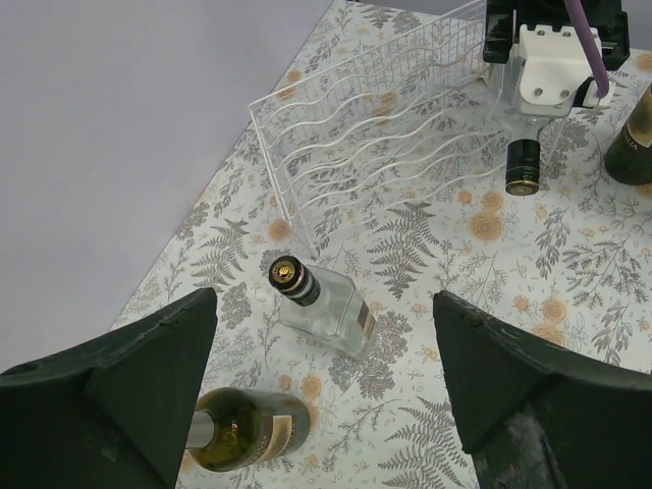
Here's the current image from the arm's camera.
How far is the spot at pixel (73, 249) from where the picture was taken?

Around 54.7 cm.

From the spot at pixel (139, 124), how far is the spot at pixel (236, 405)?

Around 41.5 cm.

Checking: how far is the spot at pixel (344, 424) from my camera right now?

Around 51.7 cm.

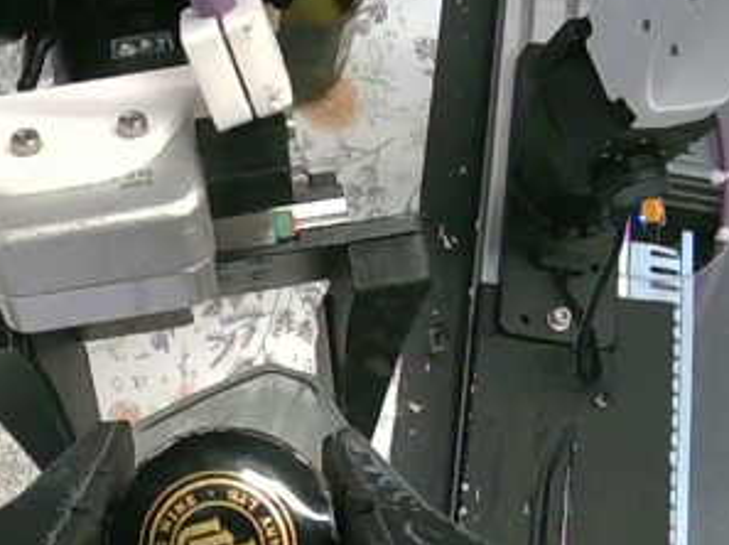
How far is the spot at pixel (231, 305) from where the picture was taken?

Around 56.9 cm.

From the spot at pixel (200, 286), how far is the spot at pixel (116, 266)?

Around 1.7 cm.

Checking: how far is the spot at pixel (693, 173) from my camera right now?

Around 63.1 cm.

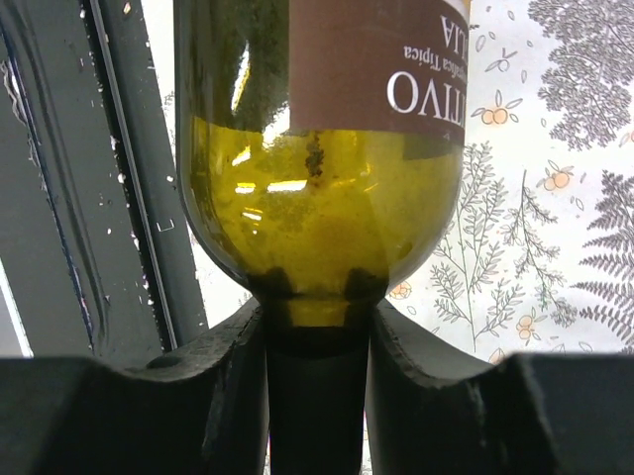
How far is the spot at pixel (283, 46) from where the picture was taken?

Around 7.0 cm.

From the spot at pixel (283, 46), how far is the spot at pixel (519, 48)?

Around 24.0 cm.

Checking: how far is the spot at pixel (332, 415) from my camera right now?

Around 10.8 cm.

